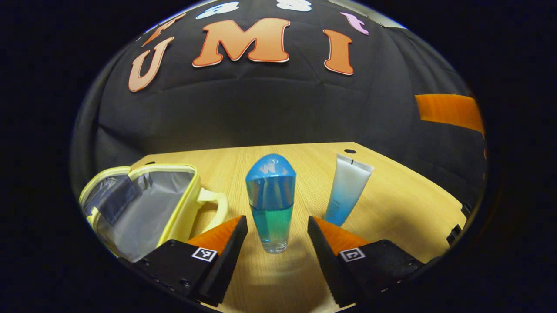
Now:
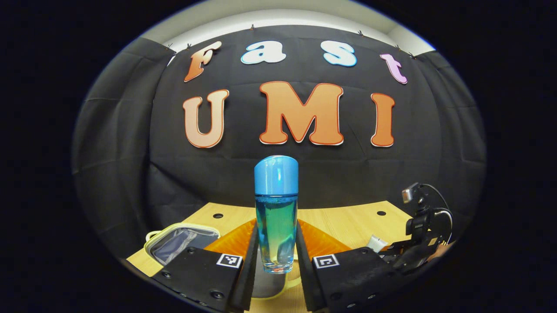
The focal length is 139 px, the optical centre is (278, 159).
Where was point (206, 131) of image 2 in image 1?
[145, 73]
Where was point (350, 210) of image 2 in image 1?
[308, 146]
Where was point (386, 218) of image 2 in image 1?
[358, 156]
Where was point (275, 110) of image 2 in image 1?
[213, 39]
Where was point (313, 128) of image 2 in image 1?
[252, 47]
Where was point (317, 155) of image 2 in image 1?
[257, 73]
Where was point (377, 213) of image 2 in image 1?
[345, 150]
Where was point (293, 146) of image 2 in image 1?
[228, 65]
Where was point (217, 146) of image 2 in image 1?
[152, 83]
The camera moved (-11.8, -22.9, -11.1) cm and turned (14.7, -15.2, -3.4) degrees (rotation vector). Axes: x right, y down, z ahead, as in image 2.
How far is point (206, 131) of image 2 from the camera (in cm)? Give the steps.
In image 1: (145, 73)
Lens distortion: too large to triangulate
Depth by eye ≈ 65.5 cm
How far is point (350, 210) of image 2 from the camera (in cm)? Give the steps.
In image 1: (308, 146)
Lens distortion: too large to triangulate
Depth by eye ≈ 65.8 cm
